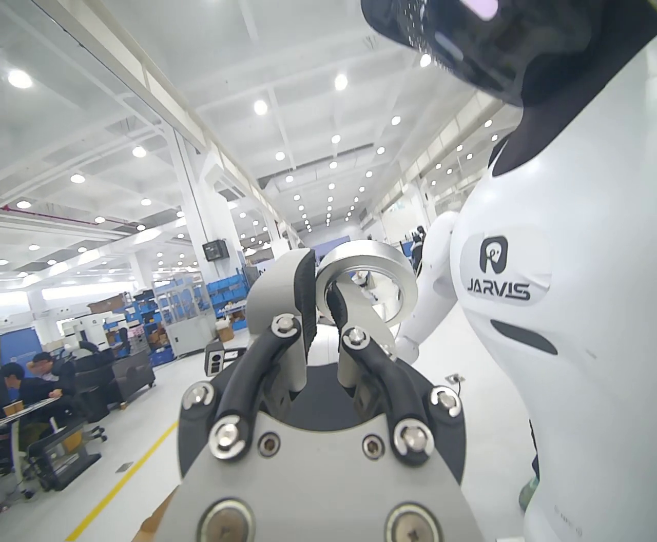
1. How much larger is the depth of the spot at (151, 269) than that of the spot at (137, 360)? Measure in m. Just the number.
3.31
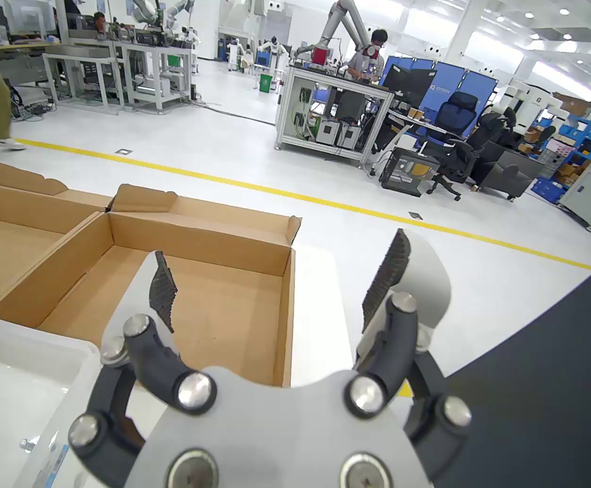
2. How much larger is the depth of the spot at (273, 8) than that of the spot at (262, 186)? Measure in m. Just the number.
2.87
